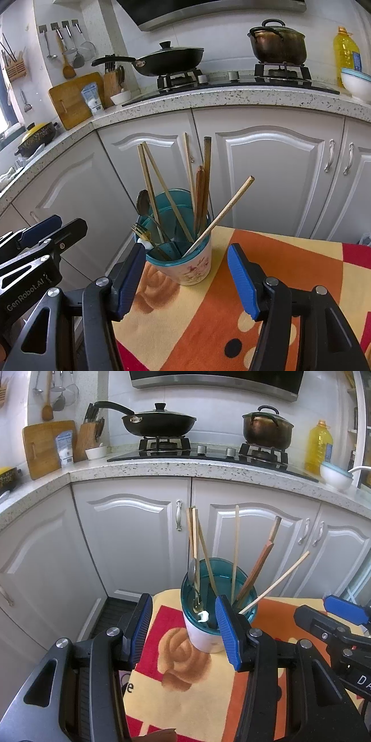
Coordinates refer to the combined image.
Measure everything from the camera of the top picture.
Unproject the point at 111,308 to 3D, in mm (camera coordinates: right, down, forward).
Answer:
(-32, 52, 57)

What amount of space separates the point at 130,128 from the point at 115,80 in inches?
19.27

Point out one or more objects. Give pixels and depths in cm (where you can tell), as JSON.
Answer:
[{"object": "metal spoon", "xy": [143, 203], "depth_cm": 26.7}, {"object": "teal insert", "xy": [179, 227], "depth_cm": 30.3}, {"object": "gold fork", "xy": [140, 231], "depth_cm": 25.5}, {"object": "patterned cloth", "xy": [283, 277]}]

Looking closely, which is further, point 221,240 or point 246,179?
point 246,179

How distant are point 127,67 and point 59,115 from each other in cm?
53.0

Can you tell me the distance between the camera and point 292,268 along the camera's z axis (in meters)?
0.26

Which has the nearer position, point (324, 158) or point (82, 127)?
point (324, 158)

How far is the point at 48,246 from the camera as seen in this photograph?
0.311ft

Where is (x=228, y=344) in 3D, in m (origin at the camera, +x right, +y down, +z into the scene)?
(0.069, 0.245, 0.185)

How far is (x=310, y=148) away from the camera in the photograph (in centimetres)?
39.6

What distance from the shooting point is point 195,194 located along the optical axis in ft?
0.74

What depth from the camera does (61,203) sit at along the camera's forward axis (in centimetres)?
54.8

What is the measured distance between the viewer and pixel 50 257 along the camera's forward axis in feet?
0.28

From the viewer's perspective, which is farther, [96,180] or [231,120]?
[96,180]

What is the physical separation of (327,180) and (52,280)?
638mm

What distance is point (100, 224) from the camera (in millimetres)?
736

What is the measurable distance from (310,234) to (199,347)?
637mm

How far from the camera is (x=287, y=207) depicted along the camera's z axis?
0.55 m
